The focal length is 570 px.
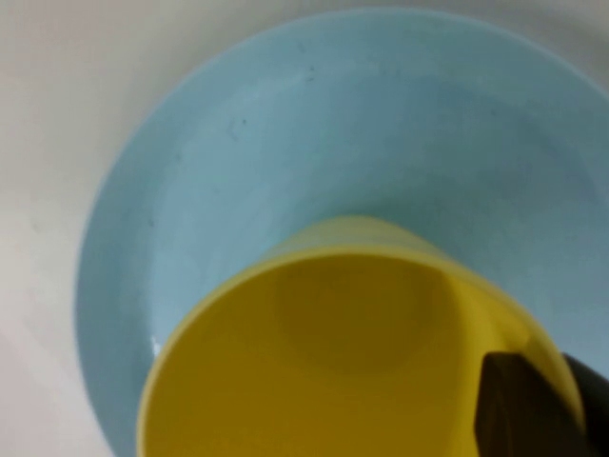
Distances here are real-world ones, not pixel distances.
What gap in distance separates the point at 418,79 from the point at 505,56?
29 mm

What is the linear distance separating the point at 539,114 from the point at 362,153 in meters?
0.060

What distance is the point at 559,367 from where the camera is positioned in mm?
104

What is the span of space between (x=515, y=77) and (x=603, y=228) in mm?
59

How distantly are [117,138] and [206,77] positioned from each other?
4.9 cm

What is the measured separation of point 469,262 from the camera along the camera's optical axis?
20.9 centimetres

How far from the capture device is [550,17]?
0.193 metres

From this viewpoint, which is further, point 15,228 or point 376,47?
point 15,228

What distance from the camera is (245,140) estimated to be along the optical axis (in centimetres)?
21.3

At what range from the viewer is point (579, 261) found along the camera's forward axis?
0.658 ft

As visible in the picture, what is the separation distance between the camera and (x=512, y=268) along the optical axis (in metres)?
0.207

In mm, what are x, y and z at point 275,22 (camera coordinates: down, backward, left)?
(-78, -211, 8)

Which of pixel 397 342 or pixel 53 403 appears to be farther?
pixel 53 403

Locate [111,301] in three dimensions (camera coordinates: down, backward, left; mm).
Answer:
(26, -230, 74)

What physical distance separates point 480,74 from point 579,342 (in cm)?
10.0

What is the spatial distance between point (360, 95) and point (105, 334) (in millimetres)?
137

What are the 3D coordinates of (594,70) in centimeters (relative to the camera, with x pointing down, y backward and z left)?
(-5.5, -19.4, -9.9)

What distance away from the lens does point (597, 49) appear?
0.631 ft

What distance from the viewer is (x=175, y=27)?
0.220m

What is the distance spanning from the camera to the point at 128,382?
23.6 cm
